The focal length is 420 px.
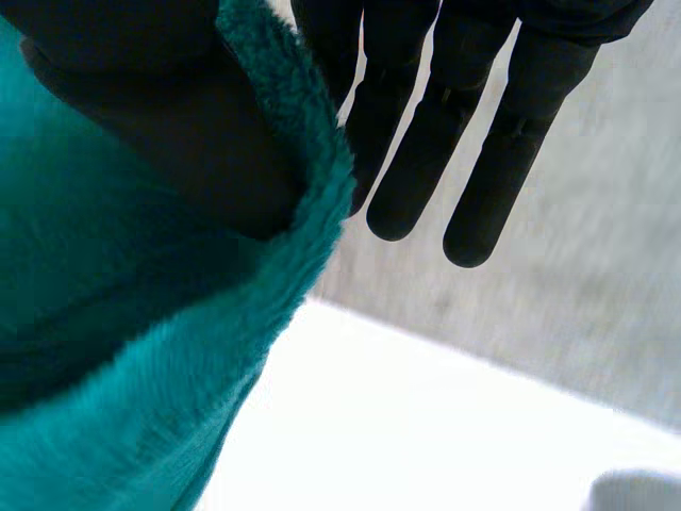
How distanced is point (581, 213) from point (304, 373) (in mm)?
418

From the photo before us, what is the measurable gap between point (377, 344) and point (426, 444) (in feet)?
0.686

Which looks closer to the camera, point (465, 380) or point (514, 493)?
point (514, 493)

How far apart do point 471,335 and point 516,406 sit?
0.135m

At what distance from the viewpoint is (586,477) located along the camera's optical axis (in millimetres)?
418

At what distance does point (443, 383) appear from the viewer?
54.8 cm

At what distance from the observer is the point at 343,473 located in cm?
36.0

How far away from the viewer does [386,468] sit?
37.7 centimetres

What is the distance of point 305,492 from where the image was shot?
0.333m

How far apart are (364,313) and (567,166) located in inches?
14.82

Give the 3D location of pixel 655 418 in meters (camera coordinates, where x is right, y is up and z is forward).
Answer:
(0.432, -0.226, 0.561)

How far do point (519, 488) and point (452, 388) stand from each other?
0.165 metres

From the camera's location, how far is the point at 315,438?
1.297ft

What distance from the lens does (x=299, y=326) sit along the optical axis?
62.7cm

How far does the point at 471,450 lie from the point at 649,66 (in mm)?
495

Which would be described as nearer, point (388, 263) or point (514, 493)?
point (514, 493)

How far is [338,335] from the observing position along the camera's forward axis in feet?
2.037

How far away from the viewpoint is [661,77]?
498 mm

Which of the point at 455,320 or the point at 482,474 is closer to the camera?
the point at 482,474

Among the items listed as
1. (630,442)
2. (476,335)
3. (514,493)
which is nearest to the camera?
(514,493)

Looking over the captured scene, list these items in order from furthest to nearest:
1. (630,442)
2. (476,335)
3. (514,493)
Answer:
1. (476,335)
2. (630,442)
3. (514,493)

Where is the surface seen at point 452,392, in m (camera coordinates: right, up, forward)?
(0.147, -0.178, 0.532)

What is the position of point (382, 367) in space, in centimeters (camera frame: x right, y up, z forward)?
(6.0, -15.3, 55.4)
